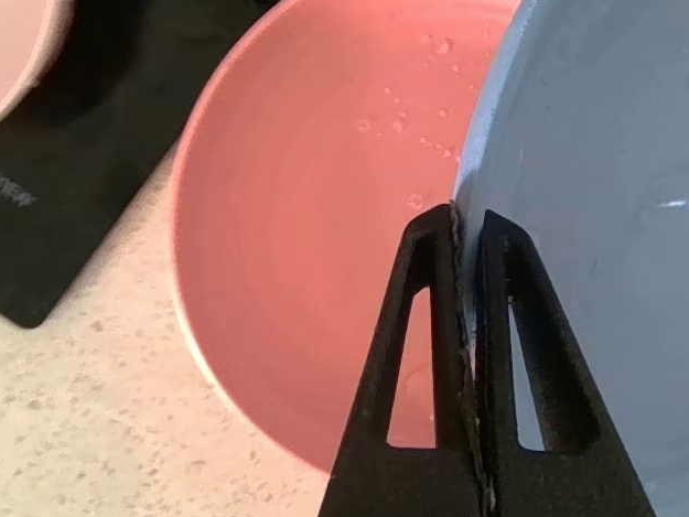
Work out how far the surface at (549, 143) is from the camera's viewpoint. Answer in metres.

The depth is 0.16m.

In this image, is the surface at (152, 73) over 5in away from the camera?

Yes

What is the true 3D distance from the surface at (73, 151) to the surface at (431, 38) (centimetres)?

It's about 13cm.

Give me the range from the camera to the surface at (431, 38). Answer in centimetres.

I'd estimate 26cm.

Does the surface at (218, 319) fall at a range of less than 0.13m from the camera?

No

